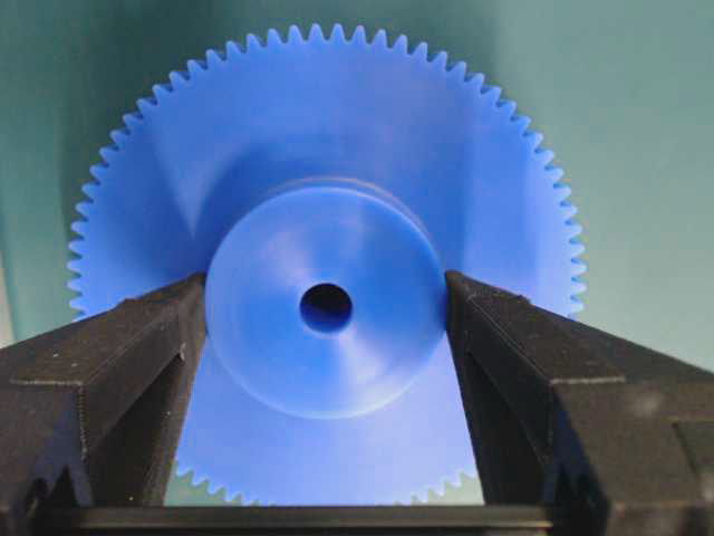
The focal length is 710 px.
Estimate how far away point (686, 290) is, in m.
0.19
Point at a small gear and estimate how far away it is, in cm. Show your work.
Pixel: (336, 158)
Endpoints: (185, 473), (446, 63)
Size in pixels = √((446 - 185)² + (473 - 63)²) = 486 px
Real size ≈ 12.1 cm
Distance = focal length · real size / size in pixels = 710 · 12.1 / 486 = 17.7 cm
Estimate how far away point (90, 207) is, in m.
0.16
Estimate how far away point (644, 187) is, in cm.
18.1
